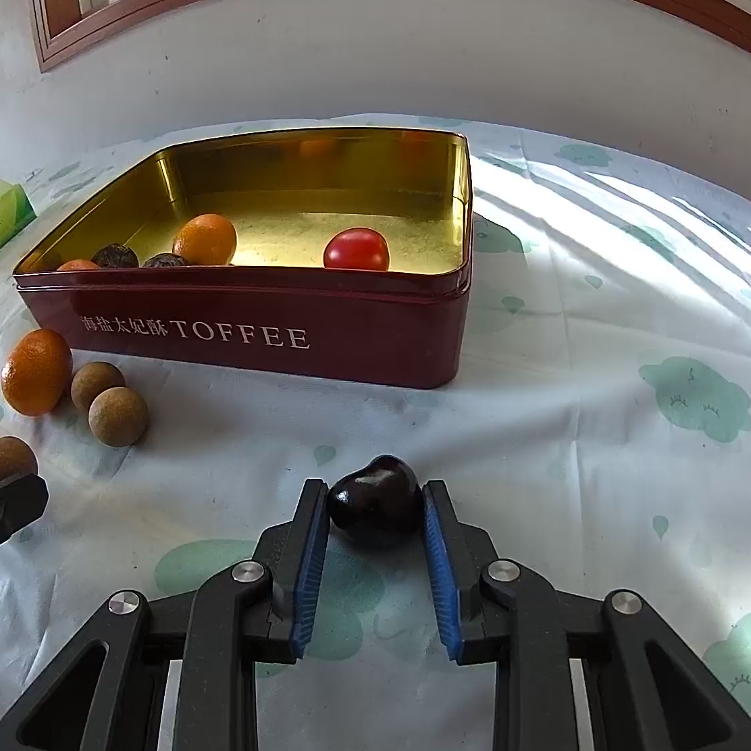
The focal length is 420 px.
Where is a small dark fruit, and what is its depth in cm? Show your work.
Pixel: (377, 505)
Edge pixels: (340, 529), (417, 482)
Apparent size = √((417 - 340)² + (529 - 482)²) = 90 px
Actual size ≈ 2.6 cm
Depth = focal length · actual size / apparent size = 420 · 2.6 / 90 = 12.1 cm
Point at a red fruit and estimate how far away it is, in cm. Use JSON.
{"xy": [354, 249], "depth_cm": 18.2}
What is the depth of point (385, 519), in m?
0.110
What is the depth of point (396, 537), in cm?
11.3
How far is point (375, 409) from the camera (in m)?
0.154
